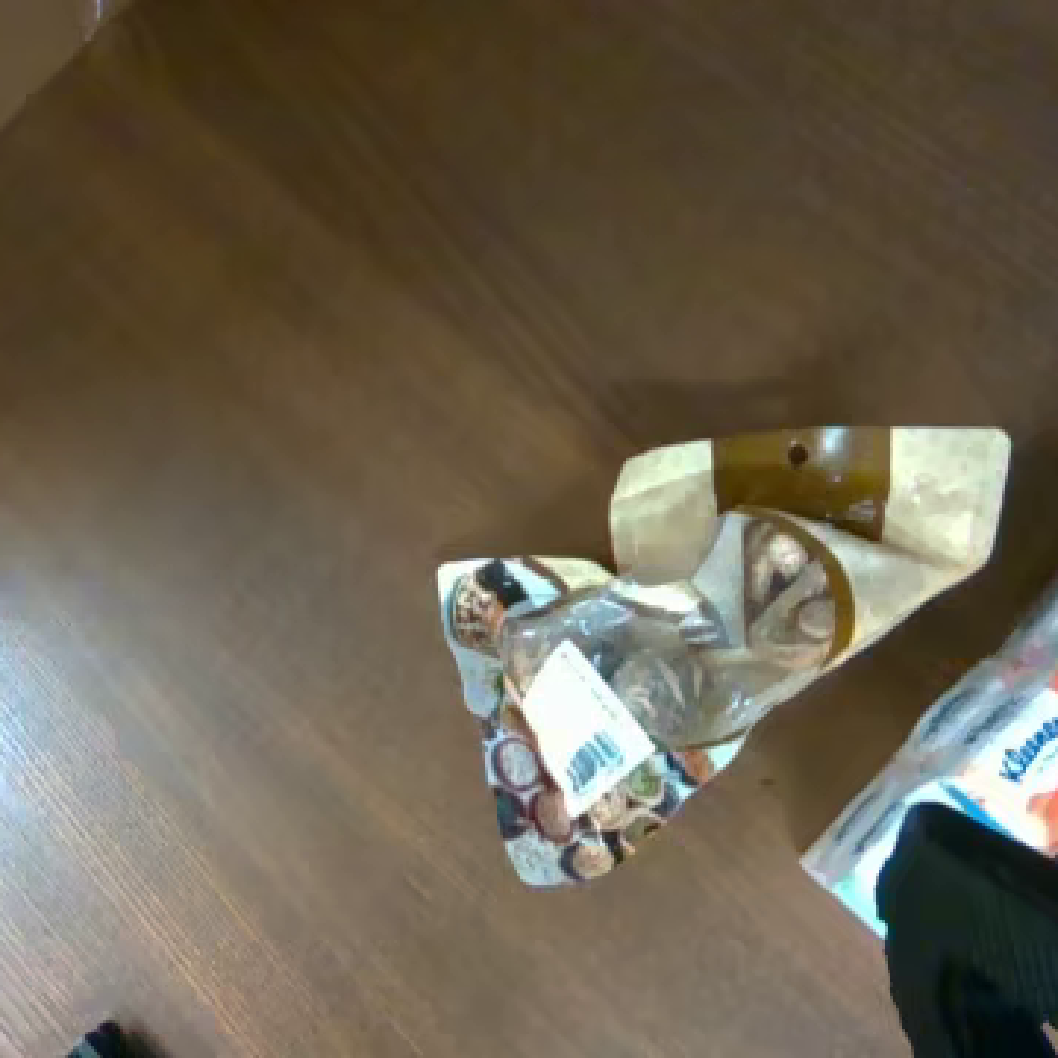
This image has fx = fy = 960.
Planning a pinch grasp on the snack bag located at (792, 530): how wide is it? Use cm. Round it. 11
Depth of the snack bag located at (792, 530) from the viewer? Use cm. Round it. 35
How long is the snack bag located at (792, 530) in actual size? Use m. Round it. 0.21
